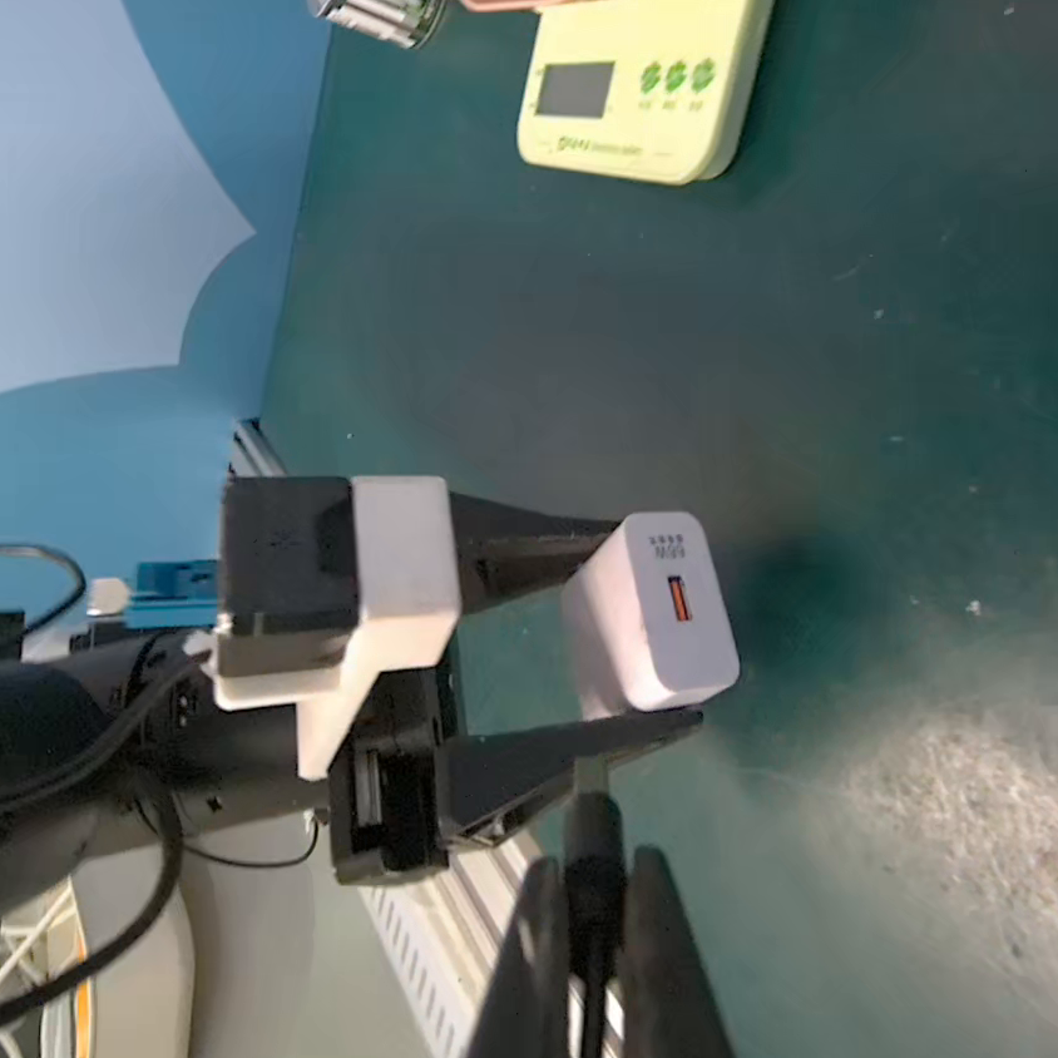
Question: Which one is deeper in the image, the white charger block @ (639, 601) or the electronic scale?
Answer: The electronic scale

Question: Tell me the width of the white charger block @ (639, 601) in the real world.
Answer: 0.047 m

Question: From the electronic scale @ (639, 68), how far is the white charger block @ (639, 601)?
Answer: 0.203 m

